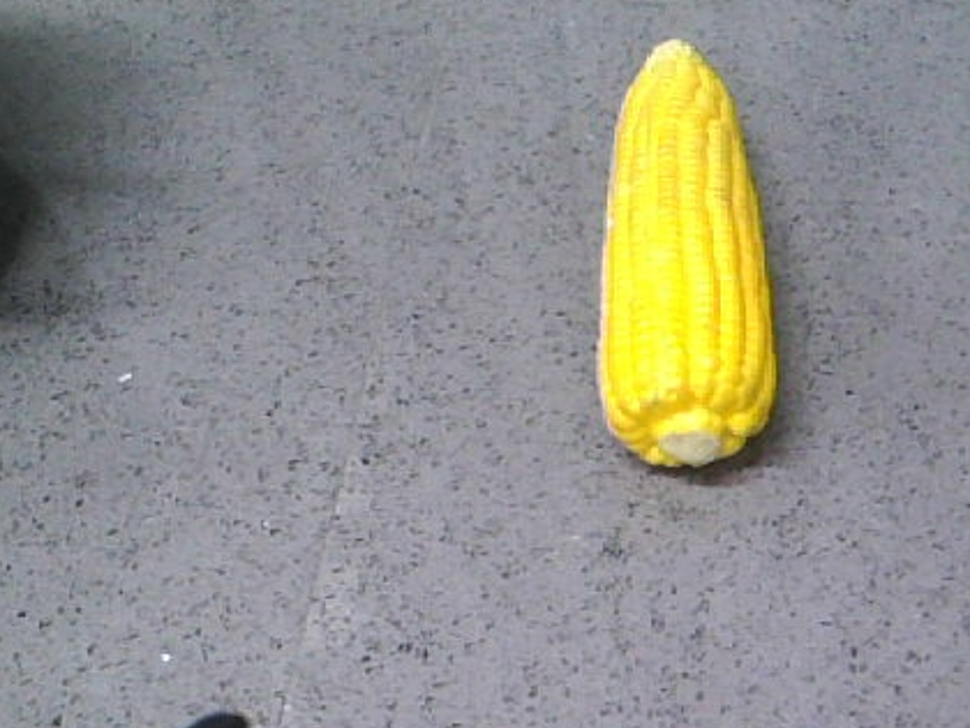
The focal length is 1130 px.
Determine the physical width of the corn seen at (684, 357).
About 1.9 in, judging by the image.
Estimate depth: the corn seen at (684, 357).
12.2 in or so.
